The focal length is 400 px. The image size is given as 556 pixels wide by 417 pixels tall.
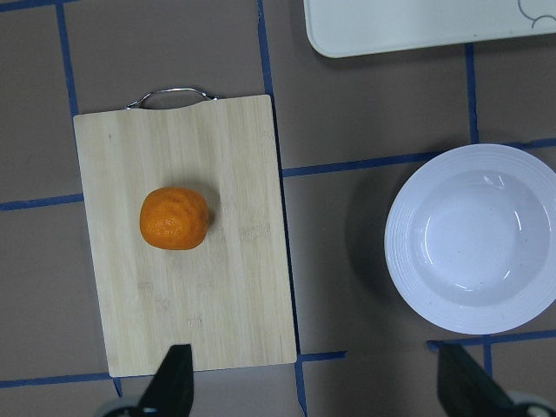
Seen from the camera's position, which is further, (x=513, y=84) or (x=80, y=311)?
(x=80, y=311)

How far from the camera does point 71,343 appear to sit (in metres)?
0.520

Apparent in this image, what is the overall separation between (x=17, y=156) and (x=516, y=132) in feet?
2.004

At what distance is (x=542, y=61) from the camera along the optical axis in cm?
47.2

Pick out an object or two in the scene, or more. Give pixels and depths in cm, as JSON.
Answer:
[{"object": "orange", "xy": [173, 219], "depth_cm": 42.9}, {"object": "white round plate", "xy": [409, 238], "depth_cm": 47.2}]

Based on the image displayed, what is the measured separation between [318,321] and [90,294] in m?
0.292

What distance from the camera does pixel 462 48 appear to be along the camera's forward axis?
0.472 metres

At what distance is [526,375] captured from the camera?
51.6 cm

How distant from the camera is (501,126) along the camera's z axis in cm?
48.2

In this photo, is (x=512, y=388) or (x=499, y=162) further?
(x=512, y=388)

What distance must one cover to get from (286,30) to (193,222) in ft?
0.819

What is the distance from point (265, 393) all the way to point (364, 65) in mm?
429

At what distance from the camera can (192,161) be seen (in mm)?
486

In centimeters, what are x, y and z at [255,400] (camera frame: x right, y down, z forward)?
(-3.4, 25.0, 52.2)

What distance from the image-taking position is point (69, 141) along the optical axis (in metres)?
0.493

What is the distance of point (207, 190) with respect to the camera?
48.9 centimetres

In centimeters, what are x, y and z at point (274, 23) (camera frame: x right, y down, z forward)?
(-0.9, -21.7, 47.3)
